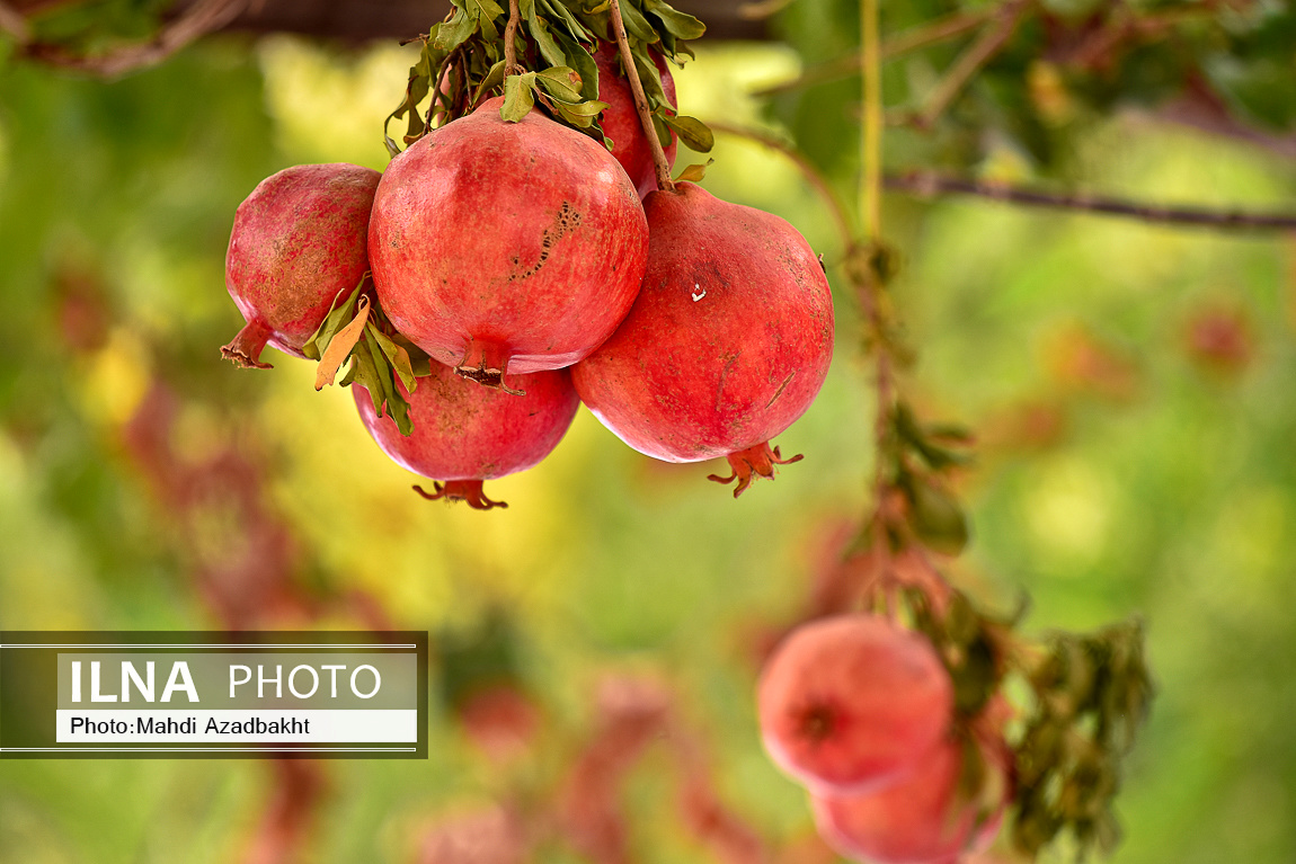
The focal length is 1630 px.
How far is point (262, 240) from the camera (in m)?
0.505
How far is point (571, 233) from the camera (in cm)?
46.6
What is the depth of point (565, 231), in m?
0.466
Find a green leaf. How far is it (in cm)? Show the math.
Pixel: (385, 386)
Edges: (364, 341), (407, 434)
Size in pixels = √((407 − 364)² + (434 − 341)²) = 102 px
True size ≈ 3.2 cm
Distance = focal length × true size ÷ size in pixels = 1630 × 3.2 ÷ 102 = 51.1 cm
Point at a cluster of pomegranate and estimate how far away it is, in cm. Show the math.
Pixel: (544, 294)
Edges: (233, 238), (830, 346)
Size in pixels = √((830 − 233)² + (346 − 238)²) = 607 px
True size ≈ 18.7 cm
Distance = focal length × true size ÷ size in pixels = 1630 × 18.7 ÷ 607 = 50.2 cm
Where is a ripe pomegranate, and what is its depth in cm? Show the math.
Pixel: (715, 338)
Edges: (678, 460), (753, 208)
Size in pixels = √((753 − 678)² + (460 − 208)²) = 263 px
True size ≈ 8.2 cm
Distance = focal length × true size ÷ size in pixels = 1630 × 8.2 ÷ 263 = 50.8 cm
